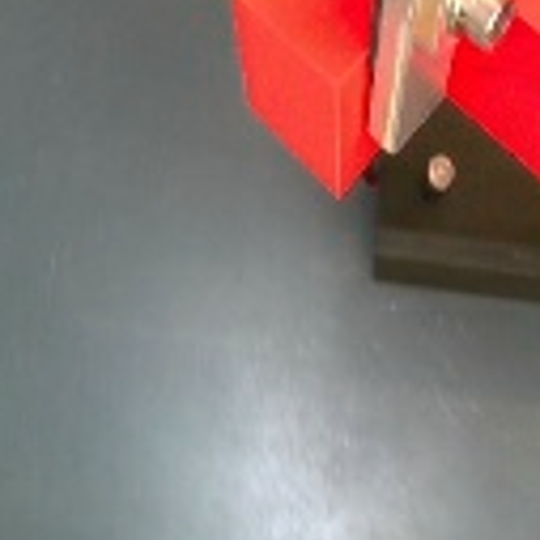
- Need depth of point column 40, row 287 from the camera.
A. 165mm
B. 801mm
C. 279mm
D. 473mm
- C
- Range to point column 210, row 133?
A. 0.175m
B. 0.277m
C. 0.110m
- B
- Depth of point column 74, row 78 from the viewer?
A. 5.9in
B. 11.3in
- B
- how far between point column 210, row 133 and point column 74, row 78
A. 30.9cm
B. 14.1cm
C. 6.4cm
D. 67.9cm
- C
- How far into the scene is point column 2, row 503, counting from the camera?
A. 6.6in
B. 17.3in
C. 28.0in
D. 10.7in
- D
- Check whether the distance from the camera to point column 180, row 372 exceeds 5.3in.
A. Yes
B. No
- A
